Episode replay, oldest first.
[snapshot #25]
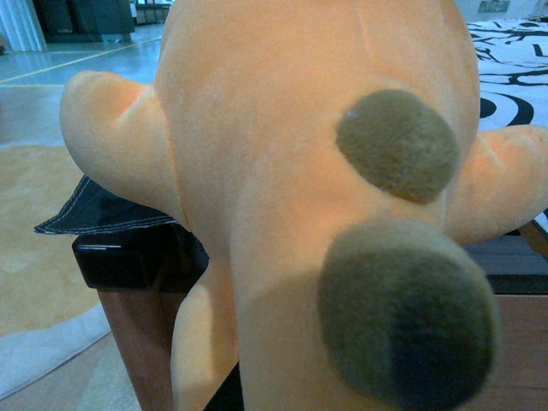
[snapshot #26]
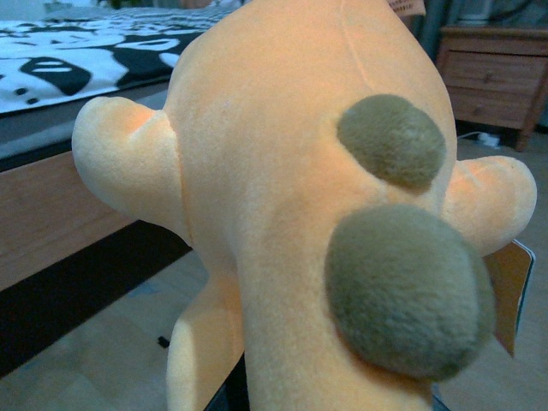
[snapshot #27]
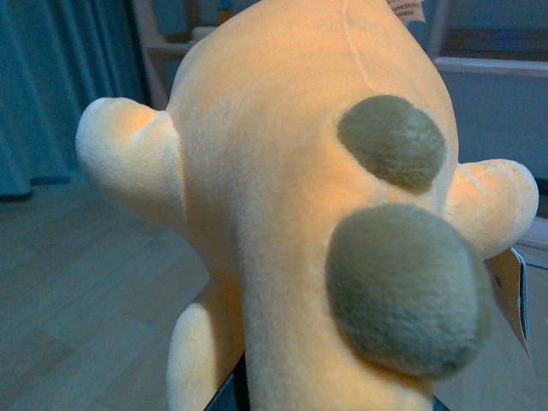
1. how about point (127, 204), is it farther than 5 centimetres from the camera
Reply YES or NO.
YES.
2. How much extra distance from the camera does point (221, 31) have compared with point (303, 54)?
2.4 centimetres.
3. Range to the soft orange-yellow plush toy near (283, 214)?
6.2 centimetres.
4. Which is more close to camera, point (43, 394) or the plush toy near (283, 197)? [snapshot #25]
The plush toy near (283, 197).
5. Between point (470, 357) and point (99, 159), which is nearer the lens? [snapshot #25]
Point (470, 357).
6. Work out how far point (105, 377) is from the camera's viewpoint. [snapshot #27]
66.5 centimetres.
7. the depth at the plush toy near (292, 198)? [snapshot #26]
6.5 centimetres.
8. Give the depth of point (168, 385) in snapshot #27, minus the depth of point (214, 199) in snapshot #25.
2.8 centimetres.
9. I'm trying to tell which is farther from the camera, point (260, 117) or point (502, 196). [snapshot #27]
Point (502, 196).
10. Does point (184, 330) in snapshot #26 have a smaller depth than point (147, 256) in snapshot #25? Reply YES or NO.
YES.
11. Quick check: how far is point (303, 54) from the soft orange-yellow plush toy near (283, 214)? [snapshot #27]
5.2 centimetres.
